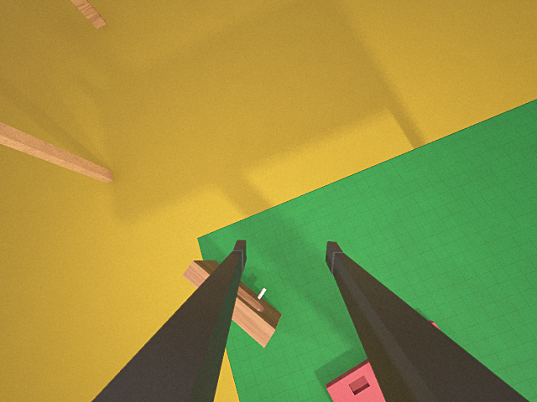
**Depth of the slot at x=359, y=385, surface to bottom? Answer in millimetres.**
9 mm.

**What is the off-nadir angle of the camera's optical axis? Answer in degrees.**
18°.

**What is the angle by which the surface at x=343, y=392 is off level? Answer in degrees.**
0°.

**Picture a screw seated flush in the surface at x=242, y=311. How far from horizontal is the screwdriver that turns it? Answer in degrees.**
90°.

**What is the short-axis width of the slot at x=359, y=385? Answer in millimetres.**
16 mm.

